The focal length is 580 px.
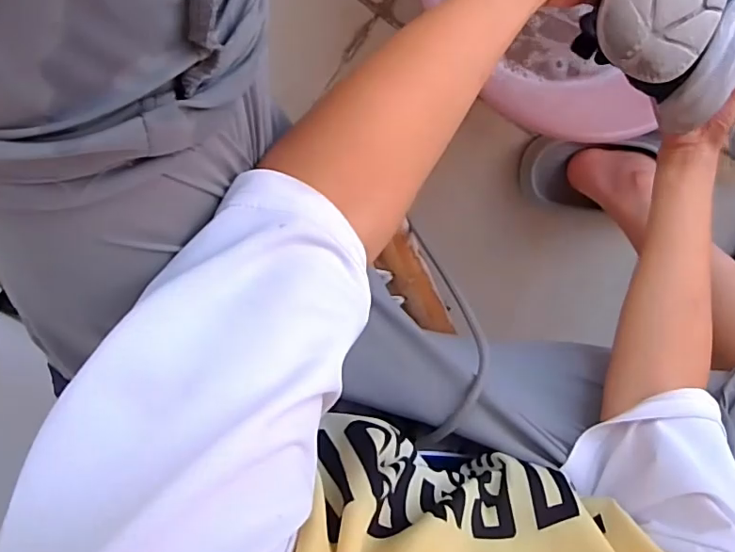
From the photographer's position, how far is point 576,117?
56.9 centimetres

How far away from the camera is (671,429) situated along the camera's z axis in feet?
0.962

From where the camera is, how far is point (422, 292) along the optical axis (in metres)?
0.449

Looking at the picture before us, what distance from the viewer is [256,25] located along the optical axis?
0.170 meters

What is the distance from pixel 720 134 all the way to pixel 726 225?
482mm

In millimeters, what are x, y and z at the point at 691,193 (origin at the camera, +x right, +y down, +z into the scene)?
(248, -59, 393)

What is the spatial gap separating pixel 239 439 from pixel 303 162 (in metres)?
0.121

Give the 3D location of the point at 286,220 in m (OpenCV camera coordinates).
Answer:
(-0.029, -0.019, 0.203)

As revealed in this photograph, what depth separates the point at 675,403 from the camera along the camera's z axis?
31.0 centimetres

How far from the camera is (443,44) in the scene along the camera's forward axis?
265mm

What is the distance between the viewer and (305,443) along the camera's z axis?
17.5 centimetres

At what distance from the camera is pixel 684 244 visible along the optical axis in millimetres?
373

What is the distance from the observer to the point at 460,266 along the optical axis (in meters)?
0.695

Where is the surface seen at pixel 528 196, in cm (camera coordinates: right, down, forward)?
(18.7, -9.3, 65.3)
